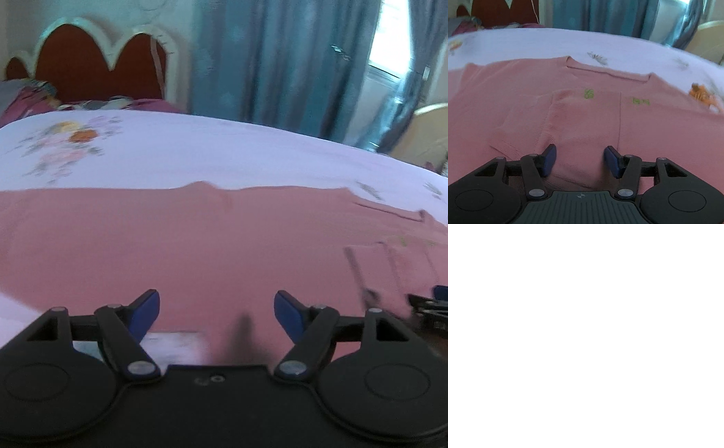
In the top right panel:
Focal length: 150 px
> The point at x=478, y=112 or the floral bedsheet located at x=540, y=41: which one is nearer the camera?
The nearer one is the point at x=478, y=112.
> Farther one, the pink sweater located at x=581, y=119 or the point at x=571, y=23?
The point at x=571, y=23 is the farther one.
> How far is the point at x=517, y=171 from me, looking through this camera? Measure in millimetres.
Roughly 83 mm from the viewpoint.
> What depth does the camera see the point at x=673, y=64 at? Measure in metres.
0.318 m.
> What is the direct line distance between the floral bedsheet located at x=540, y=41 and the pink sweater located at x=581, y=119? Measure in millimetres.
approx 276 mm
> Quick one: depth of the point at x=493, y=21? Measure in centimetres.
118.6 cm.
